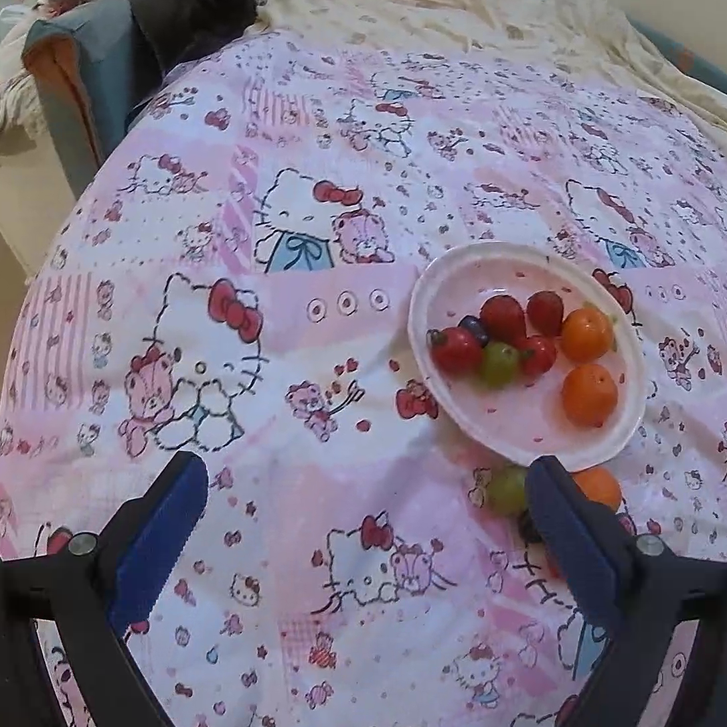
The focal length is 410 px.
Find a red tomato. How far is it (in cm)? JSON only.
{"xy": [453, 347], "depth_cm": 26.7}
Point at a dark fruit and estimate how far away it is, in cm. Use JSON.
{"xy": [501, 314], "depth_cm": 28.6}
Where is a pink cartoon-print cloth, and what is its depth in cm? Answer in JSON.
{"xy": [345, 622], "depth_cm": 18.1}
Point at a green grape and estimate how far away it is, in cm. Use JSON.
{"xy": [501, 357], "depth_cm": 26.8}
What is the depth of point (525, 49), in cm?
82.3
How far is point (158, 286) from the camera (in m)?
0.262
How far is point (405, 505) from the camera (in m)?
0.225
